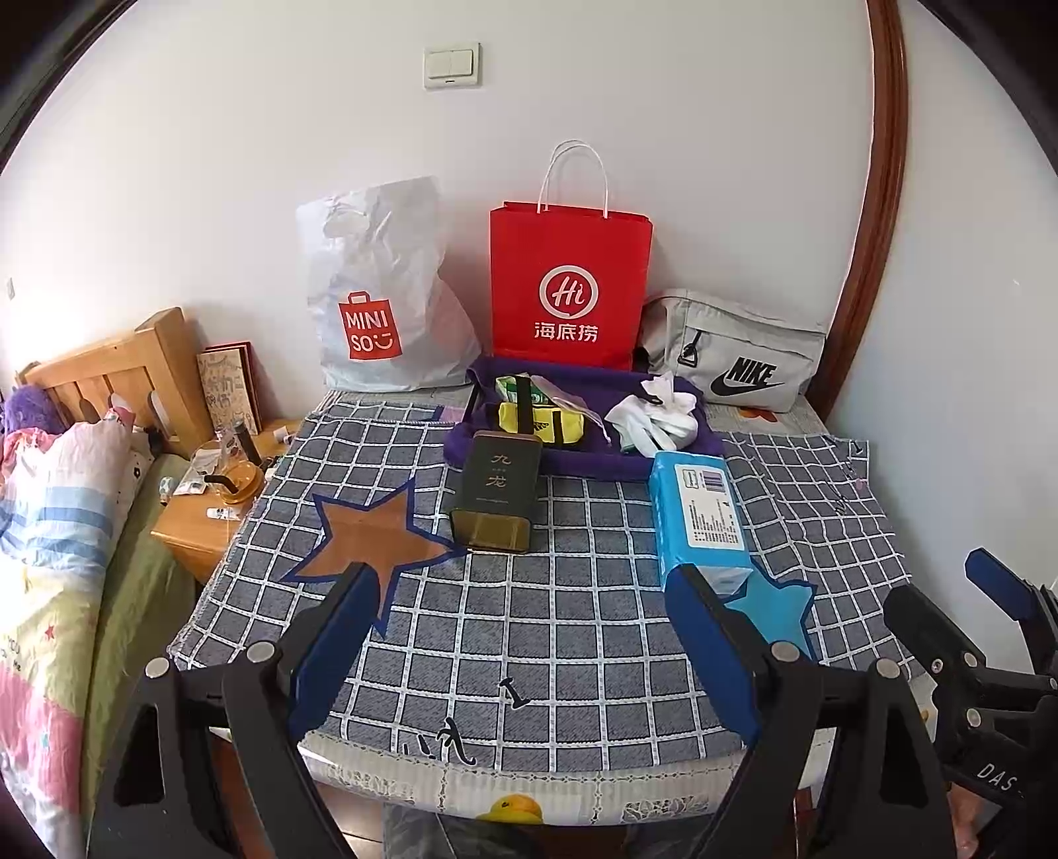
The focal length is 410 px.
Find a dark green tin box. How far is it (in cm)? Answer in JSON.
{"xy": [498, 489], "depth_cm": 39.7}
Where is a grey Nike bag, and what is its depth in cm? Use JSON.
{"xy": [734, 354], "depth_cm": 57.9}
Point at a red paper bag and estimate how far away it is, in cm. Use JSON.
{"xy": [570, 285], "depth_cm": 54.6}
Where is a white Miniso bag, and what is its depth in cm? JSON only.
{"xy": [381, 291], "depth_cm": 47.2}
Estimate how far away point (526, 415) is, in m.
0.52
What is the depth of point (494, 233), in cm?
50.4
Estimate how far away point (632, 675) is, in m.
0.32
